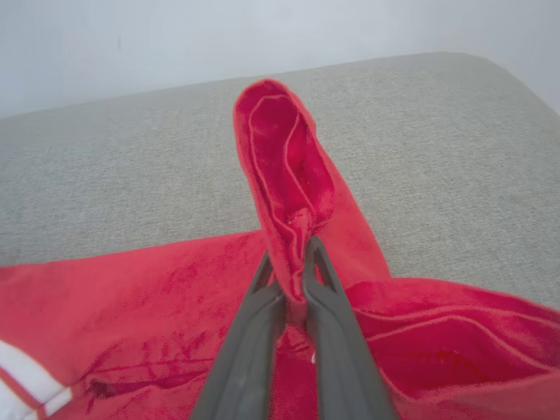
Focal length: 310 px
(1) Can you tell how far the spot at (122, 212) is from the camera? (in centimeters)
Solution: 23.2 cm
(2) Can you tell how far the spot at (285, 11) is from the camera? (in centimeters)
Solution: 45.2 cm
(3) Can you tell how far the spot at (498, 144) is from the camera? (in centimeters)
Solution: 25.6 cm
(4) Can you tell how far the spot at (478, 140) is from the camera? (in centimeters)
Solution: 25.9 cm
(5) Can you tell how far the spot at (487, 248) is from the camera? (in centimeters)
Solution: 19.1 cm
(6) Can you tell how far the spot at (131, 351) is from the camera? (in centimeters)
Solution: 15.8 cm
